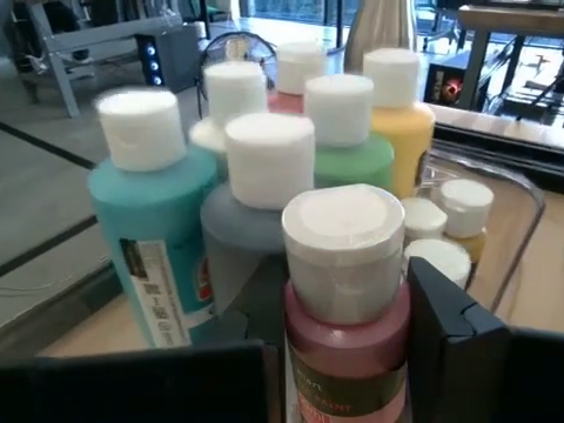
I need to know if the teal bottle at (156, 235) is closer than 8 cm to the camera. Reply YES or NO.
NO.

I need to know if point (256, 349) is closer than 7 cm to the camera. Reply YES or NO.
YES.

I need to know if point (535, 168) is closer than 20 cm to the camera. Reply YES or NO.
NO.

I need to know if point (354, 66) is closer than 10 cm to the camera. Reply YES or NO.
NO.

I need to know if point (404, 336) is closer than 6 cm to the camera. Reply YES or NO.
NO.

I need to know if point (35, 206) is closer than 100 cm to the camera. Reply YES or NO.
NO.

